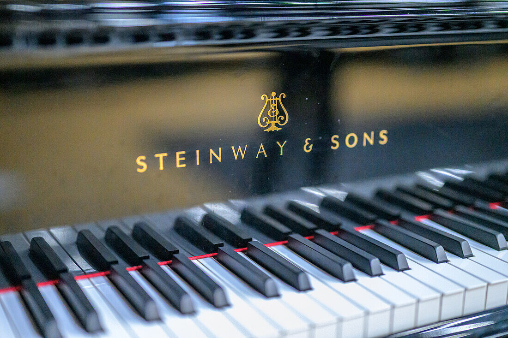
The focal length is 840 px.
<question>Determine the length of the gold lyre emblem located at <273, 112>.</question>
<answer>Based on the photo, the length of the gold lyre emblem located at <273, 112> is estimated at 3.6 cm.</answer>
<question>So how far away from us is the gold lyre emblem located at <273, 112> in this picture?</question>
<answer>In this image, the depth of the gold lyre emblem located at <273, 112> is roughly 77.7 cm.</answer>
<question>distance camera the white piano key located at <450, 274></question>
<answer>The distance from the camera to the white piano key located at <450, 274> comes out to 73.6 cm.</answer>
